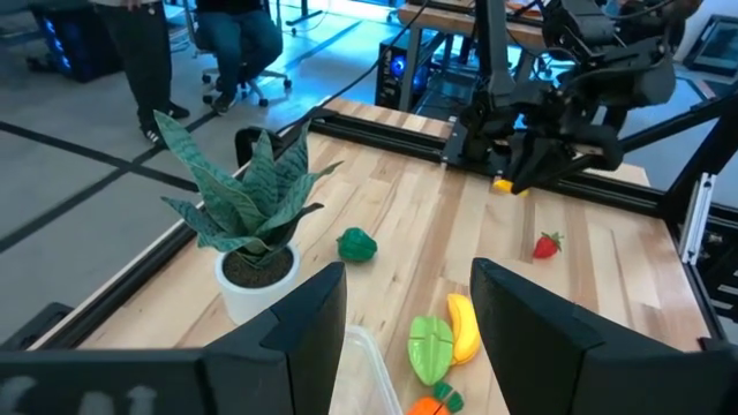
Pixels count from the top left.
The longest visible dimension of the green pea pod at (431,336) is 0.07 m.
